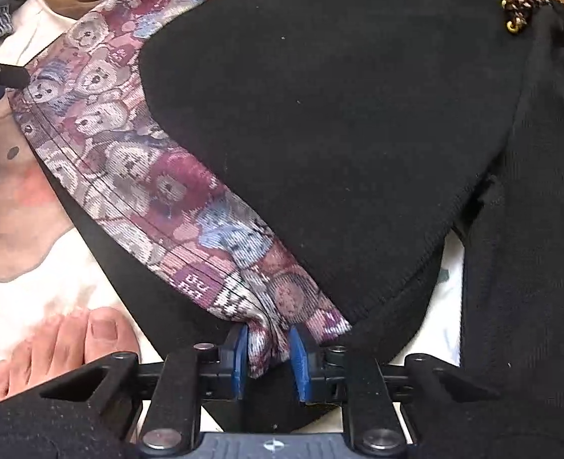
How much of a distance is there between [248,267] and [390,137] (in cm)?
11.8

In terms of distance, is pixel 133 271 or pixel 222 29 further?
pixel 222 29

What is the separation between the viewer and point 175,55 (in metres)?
0.24

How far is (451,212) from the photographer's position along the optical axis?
18.5 cm

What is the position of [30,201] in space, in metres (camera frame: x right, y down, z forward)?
(-0.160, -0.019, 0.198)

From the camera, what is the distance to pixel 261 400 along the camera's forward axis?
0.16 m

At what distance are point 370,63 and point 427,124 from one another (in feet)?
0.21

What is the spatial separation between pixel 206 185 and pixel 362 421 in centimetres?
15.4

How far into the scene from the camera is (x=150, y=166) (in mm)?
197

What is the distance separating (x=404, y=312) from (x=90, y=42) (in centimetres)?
29.7

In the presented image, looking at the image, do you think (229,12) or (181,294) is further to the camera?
(229,12)

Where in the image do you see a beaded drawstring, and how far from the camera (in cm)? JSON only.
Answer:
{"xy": [514, 4], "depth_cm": 26.0}

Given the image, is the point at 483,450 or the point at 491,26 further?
the point at 491,26

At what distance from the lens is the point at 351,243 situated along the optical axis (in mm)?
180

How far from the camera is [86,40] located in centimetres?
24.7

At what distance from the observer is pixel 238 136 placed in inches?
8.26

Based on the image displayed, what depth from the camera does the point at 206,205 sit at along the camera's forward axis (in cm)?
18.8

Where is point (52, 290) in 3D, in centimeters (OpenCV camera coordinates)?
(-12.8, 3.3, 17.9)
